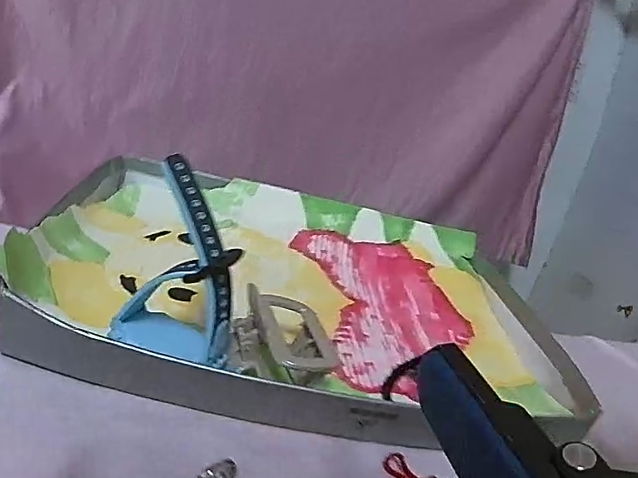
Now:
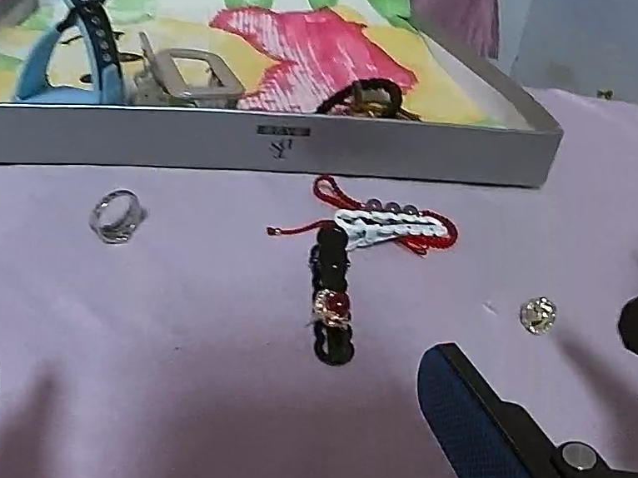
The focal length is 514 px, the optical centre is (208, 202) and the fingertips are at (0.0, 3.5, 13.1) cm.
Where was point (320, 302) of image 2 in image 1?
out of view
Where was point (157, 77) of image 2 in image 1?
[261, 335]
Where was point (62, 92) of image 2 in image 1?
[157, 320]
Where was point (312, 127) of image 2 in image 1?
[399, 414]
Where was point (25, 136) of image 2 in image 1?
[127, 371]
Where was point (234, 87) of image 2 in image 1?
[330, 358]
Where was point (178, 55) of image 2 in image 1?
[276, 303]
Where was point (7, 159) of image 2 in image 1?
[101, 382]
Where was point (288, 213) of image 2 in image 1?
out of view
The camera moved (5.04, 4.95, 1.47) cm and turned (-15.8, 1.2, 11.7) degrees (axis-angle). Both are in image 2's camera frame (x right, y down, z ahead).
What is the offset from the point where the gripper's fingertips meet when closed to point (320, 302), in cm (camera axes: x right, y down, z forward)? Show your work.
Same point in image 1: out of view, so can't triangulate
Depth by eye: about 16.0 cm
Right of the camera = (x - centre x) * depth / focal length = (320 - 208) * 16.0 / 514 = 3.5 cm
Down from the camera = (y - centre y) * depth / focal length = (302 - 202) * 16.0 / 514 = 3.1 cm
Offset = (right, down, depth) - fingertips = (3.5, 3.1, 16.0) - (0.0, 3.5, 13.1) = (3.5, -0.4, 2.9) cm
Between the fingers? no
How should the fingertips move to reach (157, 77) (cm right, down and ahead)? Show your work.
Same point in image 1: (261, 335)
Lens distortion: small
Corrected for the turn = (261, 335) rotated by (15.8, -1.2, -11.7) degrees = (260, 179)
Parallax in x = 260 - 157 = 103 px
Pixels from centre = 260 - 208 = 52 px
Depth = (focal length * move right - pixels from centre * move ahead) / parallax = (514 * 5.04 - 52 * 1.47) / 103 = (2590.56 - 76.44) / 103 = 2514.12 / 103 = 24.4 cm
Right of the camera: about -2.4 cm
Down from the camera: about -6.1 cm
Offset = (right, down, depth) - fingertips = (-2.4, -6.1, 24.4) - (0.0, 3.5, 13.1) = (-2.4, -9.6, 11.3) cm
Between the fingers? no
